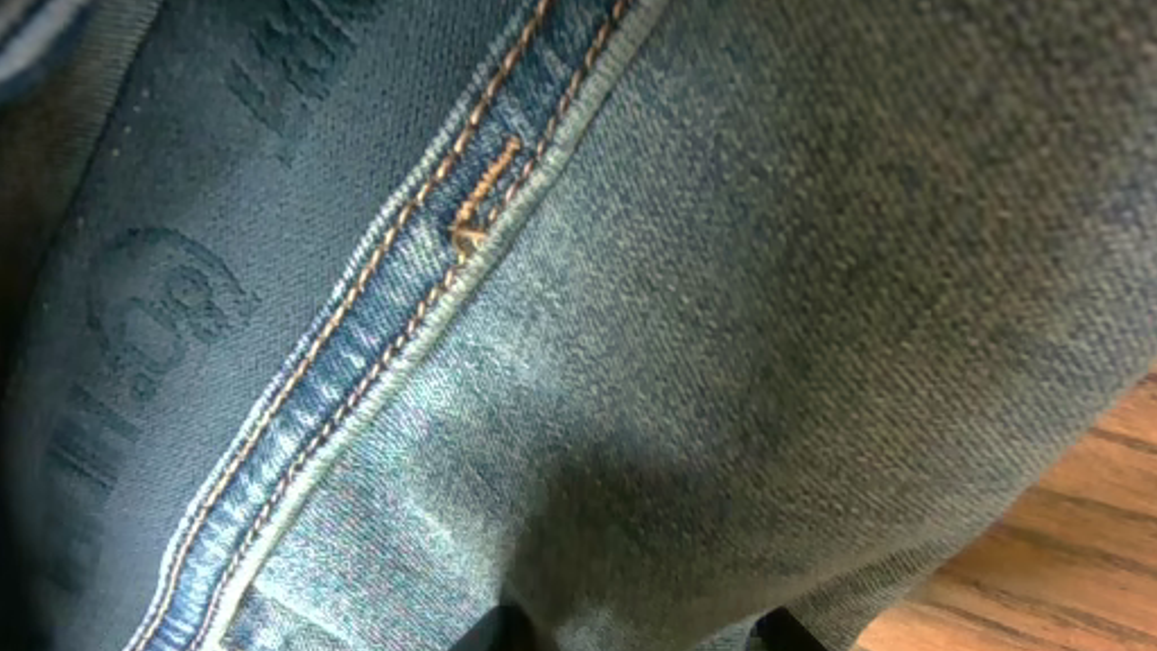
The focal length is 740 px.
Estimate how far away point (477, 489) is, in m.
0.098
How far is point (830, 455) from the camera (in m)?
0.086
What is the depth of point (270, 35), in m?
0.078
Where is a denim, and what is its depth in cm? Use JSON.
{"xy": [794, 227], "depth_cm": 7.7}
